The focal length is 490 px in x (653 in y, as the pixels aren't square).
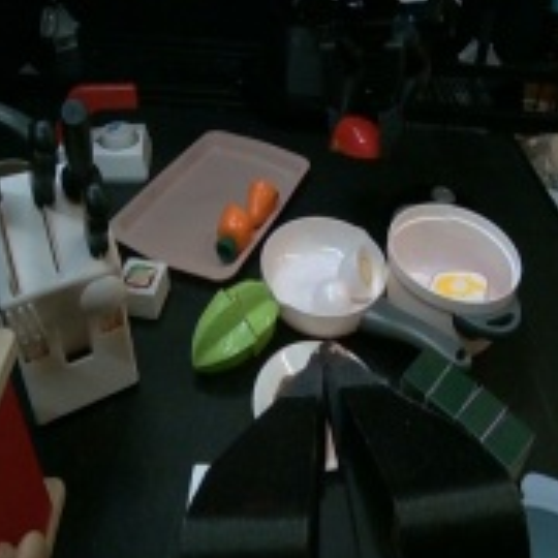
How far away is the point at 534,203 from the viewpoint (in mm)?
580

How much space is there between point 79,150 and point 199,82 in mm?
533

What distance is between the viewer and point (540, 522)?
0.255m

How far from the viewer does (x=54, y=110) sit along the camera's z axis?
0.736m

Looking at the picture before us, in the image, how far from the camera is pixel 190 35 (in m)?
0.903

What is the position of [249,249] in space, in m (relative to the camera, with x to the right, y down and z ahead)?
(-0.028, -0.022, 0.488)

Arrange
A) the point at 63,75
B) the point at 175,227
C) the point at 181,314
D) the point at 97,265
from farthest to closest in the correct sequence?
the point at 63,75
the point at 175,227
the point at 181,314
the point at 97,265

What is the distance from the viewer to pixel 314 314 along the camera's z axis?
39.7 cm

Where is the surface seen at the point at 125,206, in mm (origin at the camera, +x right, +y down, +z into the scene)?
(-171, -61, 563)

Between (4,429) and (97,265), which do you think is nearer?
(4,429)

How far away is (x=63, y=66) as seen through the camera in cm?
82.1

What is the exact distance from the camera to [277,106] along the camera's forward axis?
0.699 m

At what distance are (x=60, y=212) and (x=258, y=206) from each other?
238 millimetres

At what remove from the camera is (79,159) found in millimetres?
290

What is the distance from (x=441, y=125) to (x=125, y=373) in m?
0.540

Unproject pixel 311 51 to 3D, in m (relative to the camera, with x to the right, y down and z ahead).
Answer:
(0.047, -0.241, 0.689)

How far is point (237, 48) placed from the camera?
885 mm

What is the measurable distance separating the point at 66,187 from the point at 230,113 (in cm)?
45.1

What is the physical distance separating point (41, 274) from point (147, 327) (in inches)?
5.43

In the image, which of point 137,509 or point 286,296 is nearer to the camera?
point 137,509

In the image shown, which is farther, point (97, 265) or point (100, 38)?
point (100, 38)

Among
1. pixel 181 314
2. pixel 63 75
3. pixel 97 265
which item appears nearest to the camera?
pixel 97 265

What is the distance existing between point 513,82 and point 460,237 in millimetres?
518
